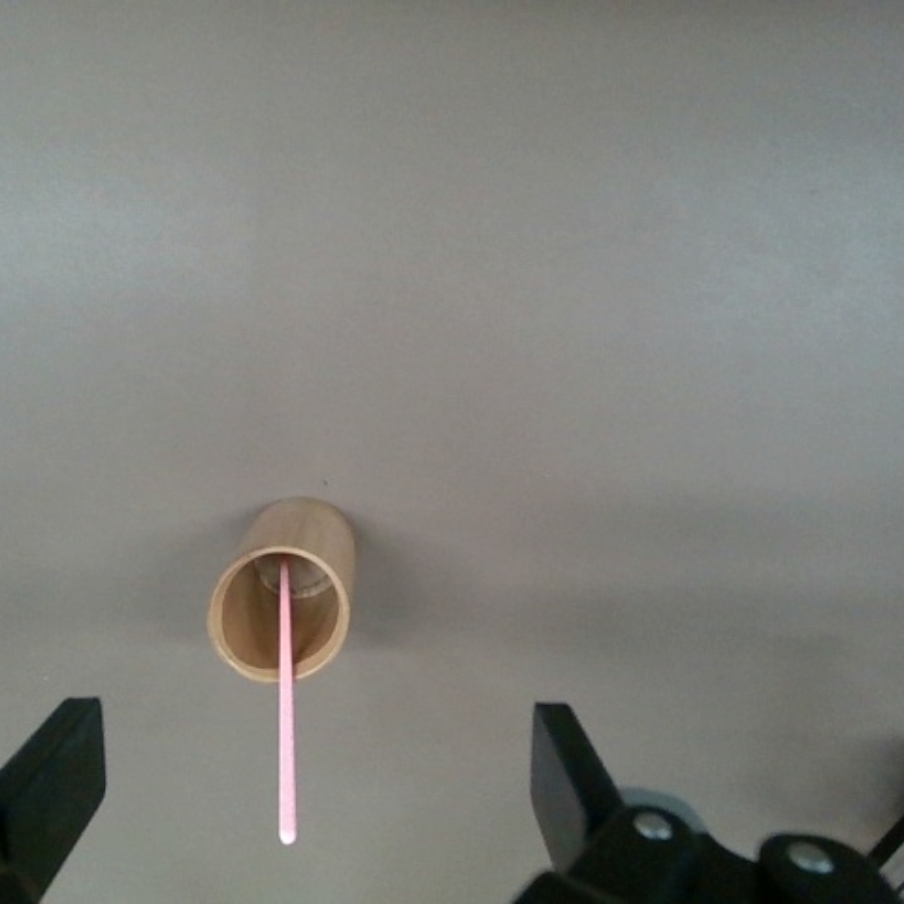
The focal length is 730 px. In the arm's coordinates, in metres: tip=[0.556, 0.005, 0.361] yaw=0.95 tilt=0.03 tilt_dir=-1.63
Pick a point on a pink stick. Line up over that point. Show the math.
Pink stick: pixel (287, 791)
Going straight down, the gripper lands at: (366, 472)
Offset right in the picture ≈ -0.035 m
Offset up in the picture ≈ -0.127 m
Picture right, in the arm's axes = (cos(yaw), sin(yaw)) = (cos(0.95), sin(0.95)) = (0.582, 0.813)
Picture up, in the arm's axes = (-sin(yaw), cos(yaw)) = (-0.813, 0.582)
Move = offset right · picture right + offset up · picture up = -0.035 · (0.582, 0.813) + (-0.127) · (-0.813, 0.582) = (0.083, -0.102) m
New position = tip + move = (0.556, 0.005) + (0.083, -0.102) = (0.639, -0.097) m
Distance to move = √(0.083² + (-0.102)²) = 0.132 m
Lined up to begin with (within 0.02 m)? 0.132 ≥ 0.02, so no
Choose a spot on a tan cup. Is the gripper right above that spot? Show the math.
Tan cup: pixel (307, 532)
Going straight down, the gripper lands at: (366, 472)
Offset right in the picture ≈ -0.033 m
Offset up in the picture ≈ -0.024 m
Picture right, in the arm's axes = (cos(yaw), sin(yaw)) = (cos(0.95), sin(0.95)) = (0.582, 0.813)
Picture up, in the arm's axes = (-sin(yaw), cos(yaw)) = (-0.813, 0.582)
Move = offset right · picture right + offset up · picture up = -0.033 · (0.582, 0.813) + (-0.024) · (-0.813, 0.582) = (0.000, -0.041) m
New position = tip + move = (0.556, 0.005) + (0.000, -0.041) = (0.556, -0.036) m
Distance to move = √(0.000² + (-0.041)²) = 0.041 m
Lined up (within 0.02 m)? 0.041 ≥ 0.02, so no
